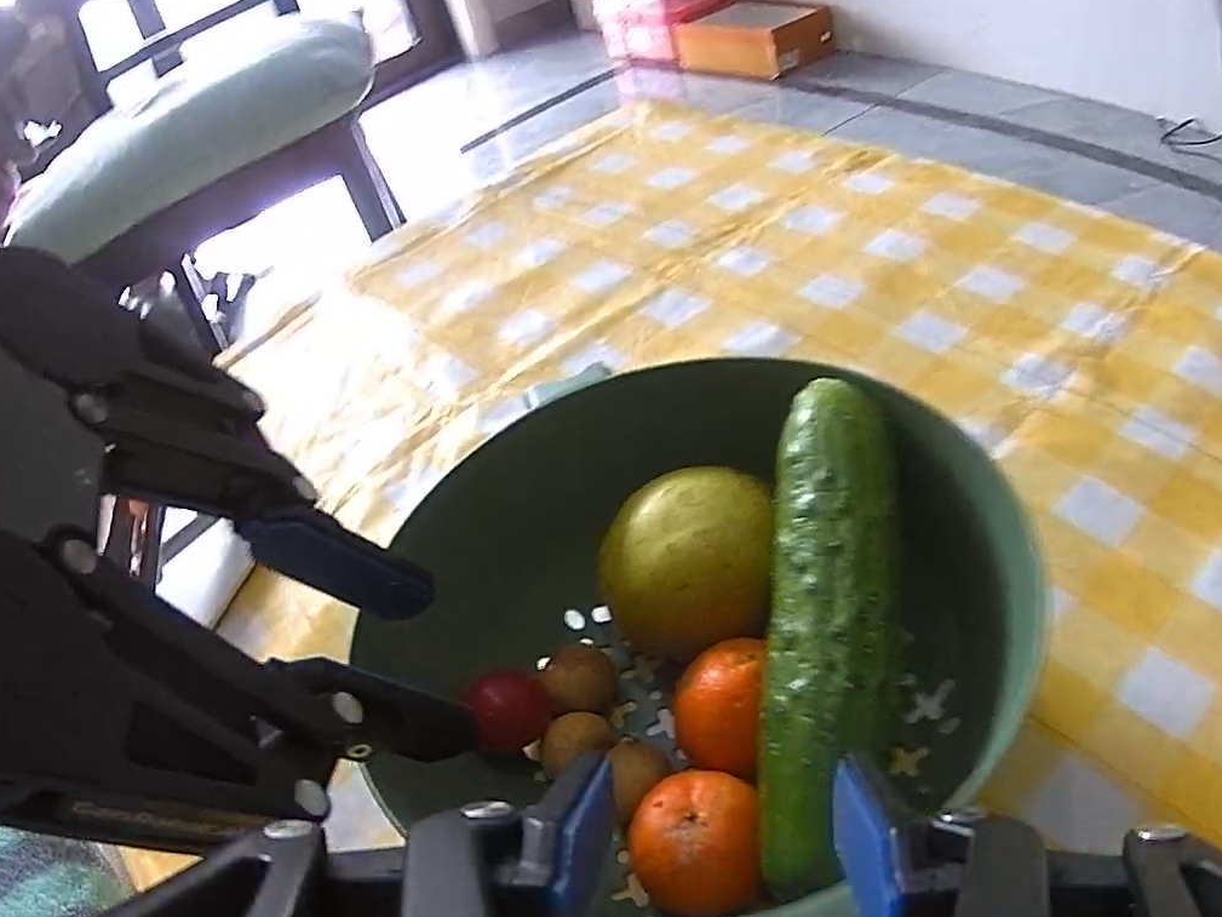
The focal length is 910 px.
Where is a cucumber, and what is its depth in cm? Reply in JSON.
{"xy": [831, 615], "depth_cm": 24.3}
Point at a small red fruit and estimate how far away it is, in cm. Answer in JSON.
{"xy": [510, 708], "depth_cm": 28.0}
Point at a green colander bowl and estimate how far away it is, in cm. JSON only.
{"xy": [965, 531], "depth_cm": 26.7}
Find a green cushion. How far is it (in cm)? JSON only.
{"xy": [195, 118], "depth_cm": 72.5}
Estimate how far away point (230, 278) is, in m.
1.594
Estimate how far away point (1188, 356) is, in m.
0.384
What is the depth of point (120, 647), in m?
0.127
